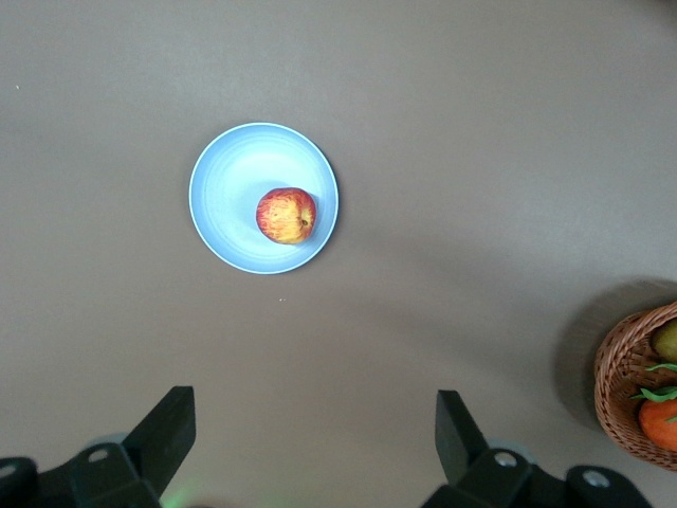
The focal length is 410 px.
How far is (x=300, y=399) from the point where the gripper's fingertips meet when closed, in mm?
492

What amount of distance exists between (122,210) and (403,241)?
1.312ft

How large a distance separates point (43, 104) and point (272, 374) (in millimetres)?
492

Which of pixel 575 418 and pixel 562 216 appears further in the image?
pixel 575 418

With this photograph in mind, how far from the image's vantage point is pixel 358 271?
0.584 meters

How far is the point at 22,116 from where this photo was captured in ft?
1.822

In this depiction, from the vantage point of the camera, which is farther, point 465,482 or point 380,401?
point 380,401

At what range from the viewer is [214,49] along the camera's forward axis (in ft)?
1.738

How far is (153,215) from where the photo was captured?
1.894 ft

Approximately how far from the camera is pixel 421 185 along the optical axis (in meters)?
0.556

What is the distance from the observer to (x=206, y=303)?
60.2 centimetres

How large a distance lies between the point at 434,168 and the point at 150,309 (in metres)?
0.457

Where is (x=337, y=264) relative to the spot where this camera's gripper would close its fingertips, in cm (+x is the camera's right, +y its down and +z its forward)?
(0.5, -5.4, 41.9)

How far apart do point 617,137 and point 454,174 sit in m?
0.217

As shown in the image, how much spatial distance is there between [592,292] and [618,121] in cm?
23.3

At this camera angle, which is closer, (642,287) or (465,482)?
(465,482)

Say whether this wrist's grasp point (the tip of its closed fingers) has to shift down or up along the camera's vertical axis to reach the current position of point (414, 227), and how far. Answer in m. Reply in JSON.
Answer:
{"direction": "up", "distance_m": 0.106}

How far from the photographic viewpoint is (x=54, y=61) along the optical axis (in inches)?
21.23

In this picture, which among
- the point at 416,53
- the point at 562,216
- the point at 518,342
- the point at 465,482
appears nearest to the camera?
the point at 465,482

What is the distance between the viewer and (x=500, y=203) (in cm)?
55.8

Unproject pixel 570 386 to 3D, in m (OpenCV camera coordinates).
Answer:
(0.343, 0.192, 0.609)

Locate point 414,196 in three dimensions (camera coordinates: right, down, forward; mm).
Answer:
(99, -85, 560)

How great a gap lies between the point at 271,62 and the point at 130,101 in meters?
0.197

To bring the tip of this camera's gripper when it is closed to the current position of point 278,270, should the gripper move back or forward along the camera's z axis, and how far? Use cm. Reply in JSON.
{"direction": "forward", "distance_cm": 40.0}

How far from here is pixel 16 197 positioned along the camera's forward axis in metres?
0.578

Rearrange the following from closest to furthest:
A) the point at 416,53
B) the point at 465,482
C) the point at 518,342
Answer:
1. the point at 465,482
2. the point at 416,53
3. the point at 518,342

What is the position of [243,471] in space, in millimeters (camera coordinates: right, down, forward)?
(-158, 344, 659)
